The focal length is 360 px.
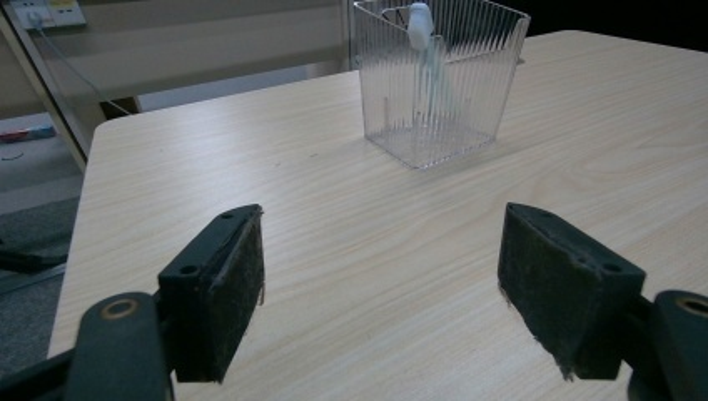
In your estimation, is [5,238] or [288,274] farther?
[5,238]

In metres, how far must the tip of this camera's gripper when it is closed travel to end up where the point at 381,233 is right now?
0.124

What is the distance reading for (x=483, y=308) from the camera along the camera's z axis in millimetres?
188

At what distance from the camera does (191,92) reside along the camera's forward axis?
2.199 m

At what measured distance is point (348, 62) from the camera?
5.913 ft

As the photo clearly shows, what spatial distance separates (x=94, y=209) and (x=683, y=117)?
53.8 cm

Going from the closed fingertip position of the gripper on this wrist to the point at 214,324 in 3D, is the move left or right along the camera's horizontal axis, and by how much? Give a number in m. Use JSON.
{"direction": "left", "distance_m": 0.036}

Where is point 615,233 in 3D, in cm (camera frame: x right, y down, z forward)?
(16.7, 2.1, 23.0)

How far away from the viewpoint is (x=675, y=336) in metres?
0.054

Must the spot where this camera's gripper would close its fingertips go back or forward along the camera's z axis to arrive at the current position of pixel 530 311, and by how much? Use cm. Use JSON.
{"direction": "back", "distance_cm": 2.8}

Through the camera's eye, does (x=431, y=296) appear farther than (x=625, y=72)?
No

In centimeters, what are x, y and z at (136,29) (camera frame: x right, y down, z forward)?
(-87.9, -69.1, 144.8)

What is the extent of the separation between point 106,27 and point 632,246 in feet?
5.899

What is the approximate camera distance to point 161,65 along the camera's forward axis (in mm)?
1561

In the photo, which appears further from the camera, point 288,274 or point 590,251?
point 288,274

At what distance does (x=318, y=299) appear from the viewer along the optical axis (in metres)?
0.195

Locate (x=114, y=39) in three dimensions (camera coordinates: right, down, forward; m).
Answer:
(-0.964, -0.648, 1.443)

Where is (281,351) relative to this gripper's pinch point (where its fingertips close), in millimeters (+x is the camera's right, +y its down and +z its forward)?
(-44, 64, 57)

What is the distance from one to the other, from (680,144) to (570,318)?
354mm

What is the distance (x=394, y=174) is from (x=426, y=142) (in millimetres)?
35

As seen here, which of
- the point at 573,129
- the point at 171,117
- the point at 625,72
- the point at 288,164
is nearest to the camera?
the point at 288,164

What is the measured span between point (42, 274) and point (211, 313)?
4.422 feet

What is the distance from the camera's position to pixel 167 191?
11.16 inches

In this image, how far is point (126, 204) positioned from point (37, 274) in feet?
3.662

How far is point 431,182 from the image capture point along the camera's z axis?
281 millimetres

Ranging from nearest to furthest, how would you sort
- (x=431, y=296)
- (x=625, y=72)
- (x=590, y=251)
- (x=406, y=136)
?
(x=590, y=251) < (x=431, y=296) < (x=406, y=136) < (x=625, y=72)

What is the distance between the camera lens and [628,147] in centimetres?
31.5
